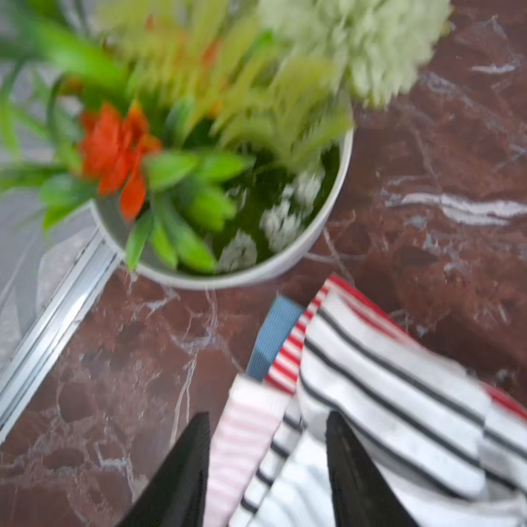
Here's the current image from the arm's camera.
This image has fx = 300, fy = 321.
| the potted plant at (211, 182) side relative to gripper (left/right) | left |
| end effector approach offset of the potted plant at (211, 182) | 1.6 inches |
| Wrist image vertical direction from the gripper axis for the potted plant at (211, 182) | up |
